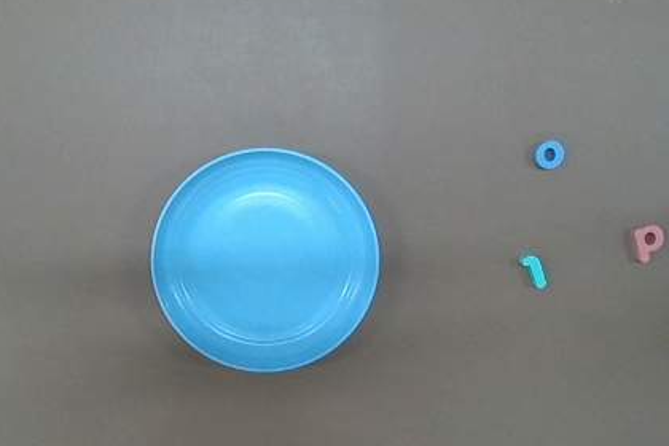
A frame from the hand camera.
- Width of the blue plate at (265, 257) please. I need it in m. Round it. Format: JSON
- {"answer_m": 0.20}
